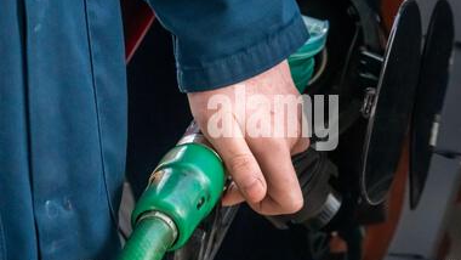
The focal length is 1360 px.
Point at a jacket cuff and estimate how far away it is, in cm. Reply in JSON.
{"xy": [242, 60], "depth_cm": 130.8}
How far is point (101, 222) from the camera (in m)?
1.411
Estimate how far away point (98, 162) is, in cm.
139.1
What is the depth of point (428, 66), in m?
1.538
